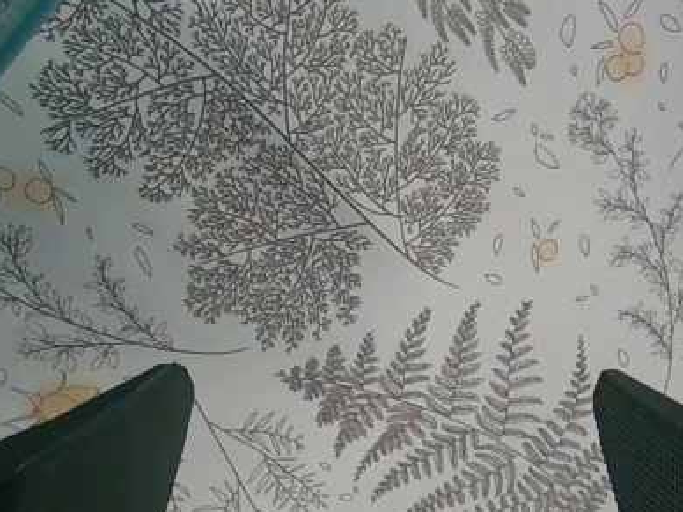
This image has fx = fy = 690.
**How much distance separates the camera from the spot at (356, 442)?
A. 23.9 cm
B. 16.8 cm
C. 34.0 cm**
A. 23.9 cm

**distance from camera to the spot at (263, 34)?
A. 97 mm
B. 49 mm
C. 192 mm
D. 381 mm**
C. 192 mm

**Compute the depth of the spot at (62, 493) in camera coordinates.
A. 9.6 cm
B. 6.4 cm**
A. 9.6 cm

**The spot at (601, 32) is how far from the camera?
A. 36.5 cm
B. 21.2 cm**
B. 21.2 cm

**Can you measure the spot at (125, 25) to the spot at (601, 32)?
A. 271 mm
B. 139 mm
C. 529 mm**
B. 139 mm

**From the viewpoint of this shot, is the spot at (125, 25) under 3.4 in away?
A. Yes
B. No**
B. No

